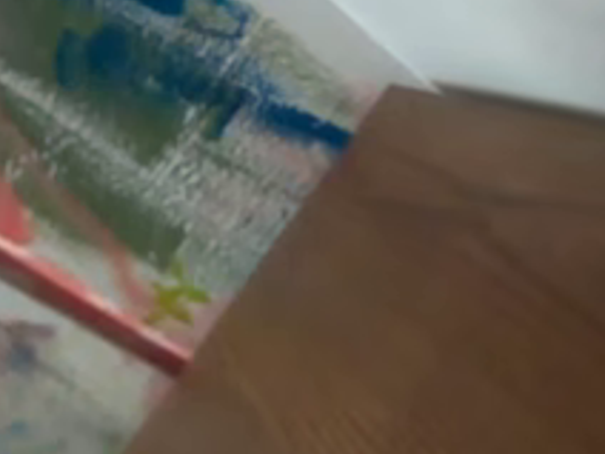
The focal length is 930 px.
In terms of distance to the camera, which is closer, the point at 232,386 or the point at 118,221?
the point at 232,386

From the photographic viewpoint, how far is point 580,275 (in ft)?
2.042

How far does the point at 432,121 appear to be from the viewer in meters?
0.939

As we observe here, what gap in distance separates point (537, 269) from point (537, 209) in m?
0.062

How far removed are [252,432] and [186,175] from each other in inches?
12.51

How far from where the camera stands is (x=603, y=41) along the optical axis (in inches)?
24.75

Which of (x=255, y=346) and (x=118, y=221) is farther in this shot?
(x=118, y=221)

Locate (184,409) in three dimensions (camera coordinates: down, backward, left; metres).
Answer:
(0.190, -1.008, 0.117)

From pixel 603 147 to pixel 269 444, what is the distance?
38.6 centimetres

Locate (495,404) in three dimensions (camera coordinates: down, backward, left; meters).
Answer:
(0.120, -0.620, -0.132)

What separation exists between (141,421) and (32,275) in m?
0.211

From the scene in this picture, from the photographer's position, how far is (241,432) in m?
0.878

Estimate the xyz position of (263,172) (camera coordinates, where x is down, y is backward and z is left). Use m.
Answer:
(-0.063, -1.080, 0.039)

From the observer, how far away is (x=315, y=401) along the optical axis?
31.84 inches

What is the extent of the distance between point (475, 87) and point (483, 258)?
276mm

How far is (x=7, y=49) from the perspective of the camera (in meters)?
0.965

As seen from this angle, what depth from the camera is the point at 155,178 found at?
104.3 centimetres

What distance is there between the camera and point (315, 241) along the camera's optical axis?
0.992 m

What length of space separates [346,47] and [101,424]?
506 mm

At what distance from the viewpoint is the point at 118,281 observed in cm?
105.7
